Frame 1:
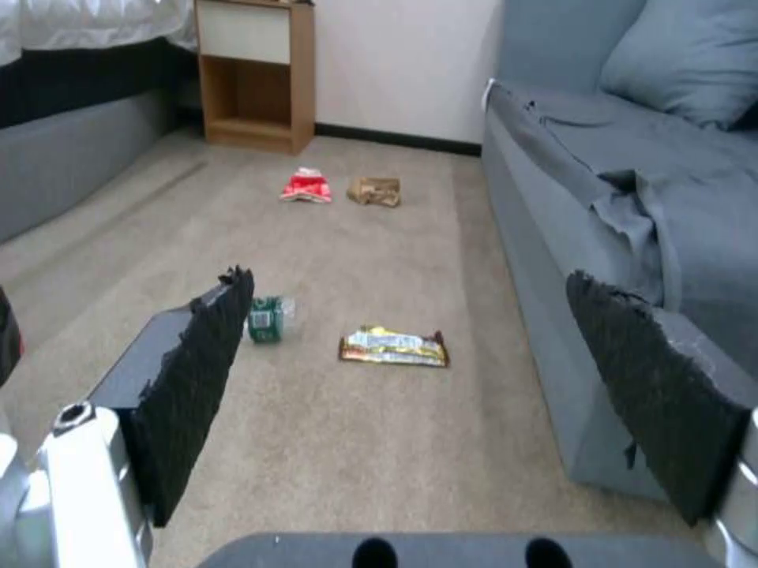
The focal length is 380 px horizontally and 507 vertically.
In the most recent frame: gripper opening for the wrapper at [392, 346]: 62 millimeters.
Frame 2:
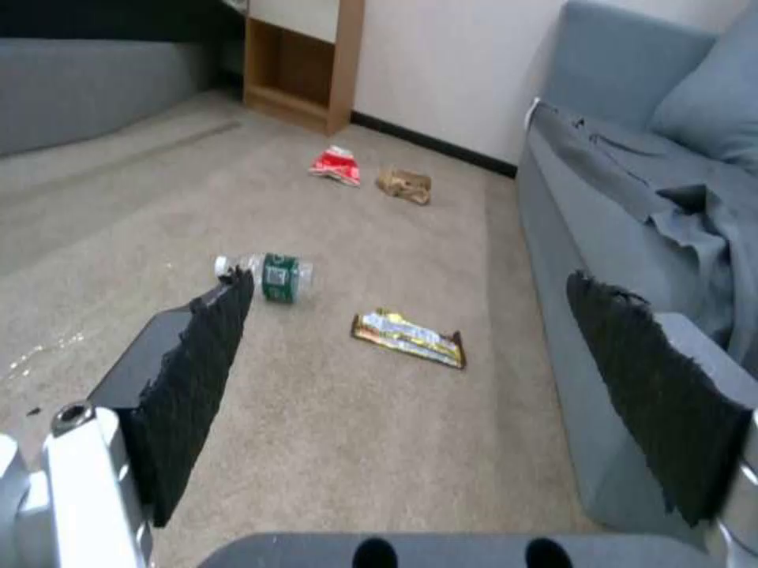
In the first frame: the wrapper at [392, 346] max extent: 210 millimeters.
